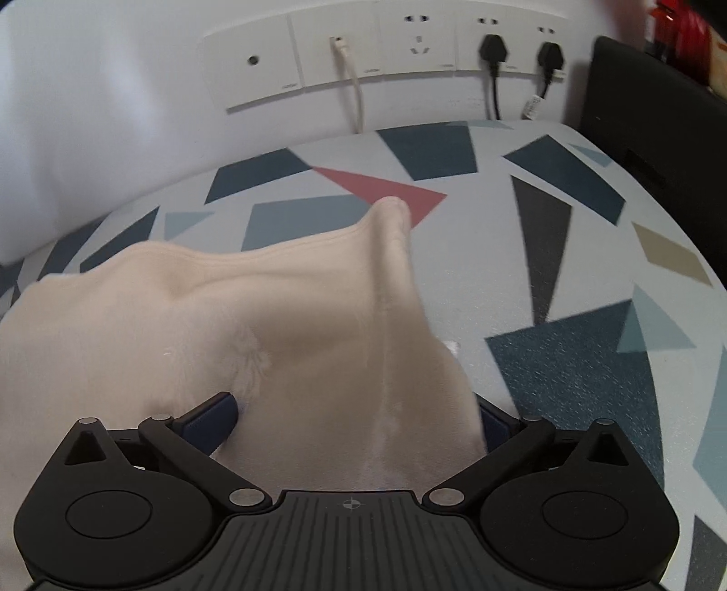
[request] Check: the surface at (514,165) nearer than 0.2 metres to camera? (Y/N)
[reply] N
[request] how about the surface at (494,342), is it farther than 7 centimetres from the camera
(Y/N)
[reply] Y
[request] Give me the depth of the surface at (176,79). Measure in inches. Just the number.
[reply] 10.3
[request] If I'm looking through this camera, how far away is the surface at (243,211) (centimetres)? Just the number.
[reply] 27.9
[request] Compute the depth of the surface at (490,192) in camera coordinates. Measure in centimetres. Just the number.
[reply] 24.7
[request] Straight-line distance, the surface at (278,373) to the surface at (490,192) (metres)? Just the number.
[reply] 0.219
